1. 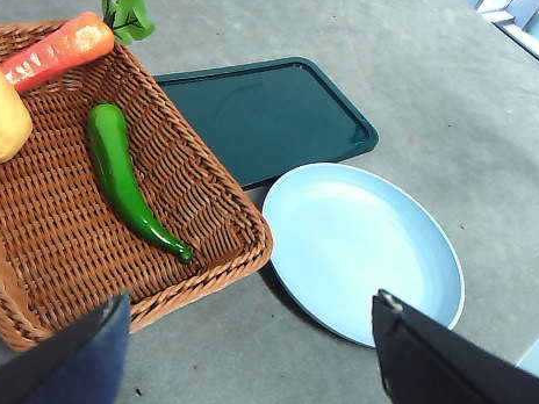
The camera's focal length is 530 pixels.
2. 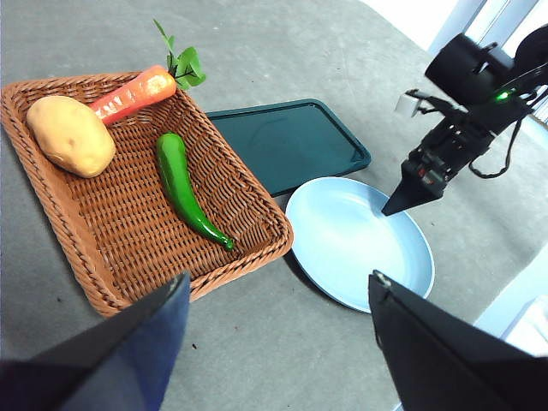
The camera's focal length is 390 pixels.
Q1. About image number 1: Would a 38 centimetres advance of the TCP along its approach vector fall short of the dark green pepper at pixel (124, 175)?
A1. Nope.

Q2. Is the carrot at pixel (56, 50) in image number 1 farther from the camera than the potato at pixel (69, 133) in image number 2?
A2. Yep.

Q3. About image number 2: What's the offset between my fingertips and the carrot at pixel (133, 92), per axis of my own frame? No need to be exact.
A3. Left by 16 centimetres, up by 4 centimetres, forward by 34 centimetres.

